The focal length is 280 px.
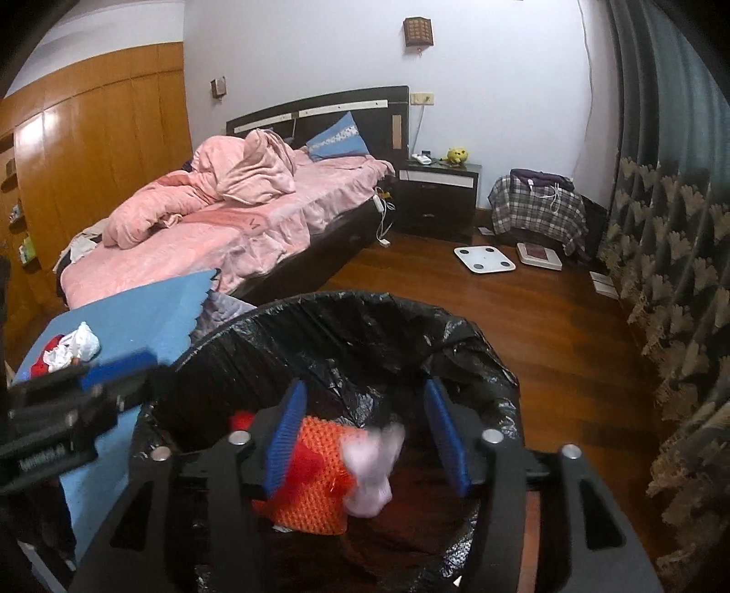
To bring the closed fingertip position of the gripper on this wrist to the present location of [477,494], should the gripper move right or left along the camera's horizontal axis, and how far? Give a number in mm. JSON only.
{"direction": "right", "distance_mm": 30}

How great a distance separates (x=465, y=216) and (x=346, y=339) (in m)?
1.46

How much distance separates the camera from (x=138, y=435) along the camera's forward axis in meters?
0.18

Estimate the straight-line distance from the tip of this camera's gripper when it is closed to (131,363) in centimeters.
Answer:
15.0

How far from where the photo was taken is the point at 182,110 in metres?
2.26

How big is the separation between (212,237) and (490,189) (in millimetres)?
1729

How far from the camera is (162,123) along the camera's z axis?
211.4cm

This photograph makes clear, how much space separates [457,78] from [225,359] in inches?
80.73

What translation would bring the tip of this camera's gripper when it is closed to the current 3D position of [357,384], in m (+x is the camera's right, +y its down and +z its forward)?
(-0.011, 0.061, 0.234)

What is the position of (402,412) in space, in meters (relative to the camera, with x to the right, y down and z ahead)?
(0.043, 0.118, 0.313)

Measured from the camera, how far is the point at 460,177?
55.52 inches

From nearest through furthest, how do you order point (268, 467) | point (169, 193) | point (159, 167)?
point (268, 467) < point (169, 193) < point (159, 167)

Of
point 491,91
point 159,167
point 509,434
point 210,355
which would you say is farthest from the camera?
point 159,167

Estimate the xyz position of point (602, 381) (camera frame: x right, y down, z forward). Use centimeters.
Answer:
(89.4, 26.3, 75.1)

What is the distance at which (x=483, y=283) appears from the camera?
1289mm

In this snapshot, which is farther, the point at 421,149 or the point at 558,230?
the point at 421,149

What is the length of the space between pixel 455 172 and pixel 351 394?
1.49 meters

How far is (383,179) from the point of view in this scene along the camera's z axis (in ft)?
5.43

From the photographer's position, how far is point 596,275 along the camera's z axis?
4.215ft

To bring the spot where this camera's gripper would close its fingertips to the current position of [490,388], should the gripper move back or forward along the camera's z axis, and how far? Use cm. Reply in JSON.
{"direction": "forward", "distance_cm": 6.8}

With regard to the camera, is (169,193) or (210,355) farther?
(169,193)

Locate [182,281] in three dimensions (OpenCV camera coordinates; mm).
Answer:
(-344, -56, 443)

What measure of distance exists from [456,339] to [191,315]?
1.214ft

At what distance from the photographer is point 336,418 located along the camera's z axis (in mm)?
341

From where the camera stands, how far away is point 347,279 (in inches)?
54.13

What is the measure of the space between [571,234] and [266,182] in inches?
67.19

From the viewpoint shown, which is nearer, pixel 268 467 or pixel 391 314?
pixel 268 467
